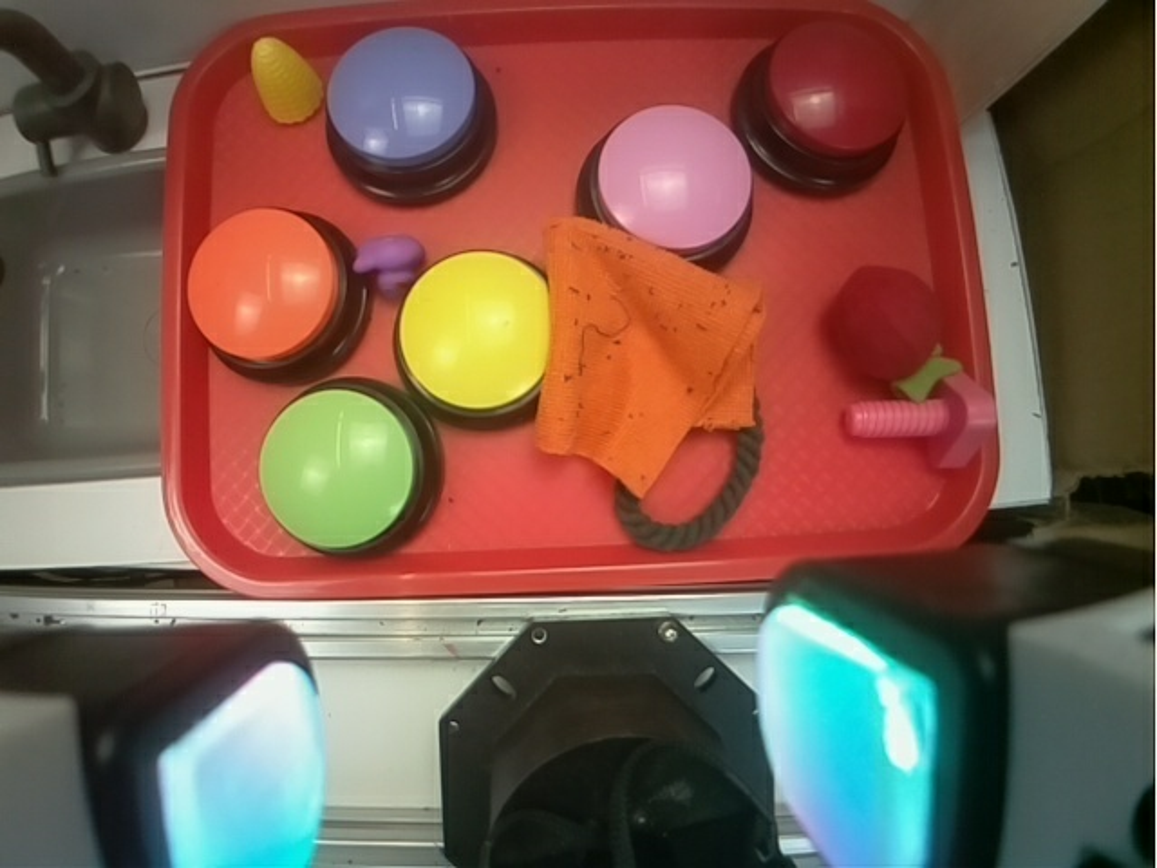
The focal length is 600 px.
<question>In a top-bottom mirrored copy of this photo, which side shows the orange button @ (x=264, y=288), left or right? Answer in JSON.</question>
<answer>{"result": "left"}</answer>
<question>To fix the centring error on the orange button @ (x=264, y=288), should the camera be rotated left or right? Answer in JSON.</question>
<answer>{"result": "left"}</answer>
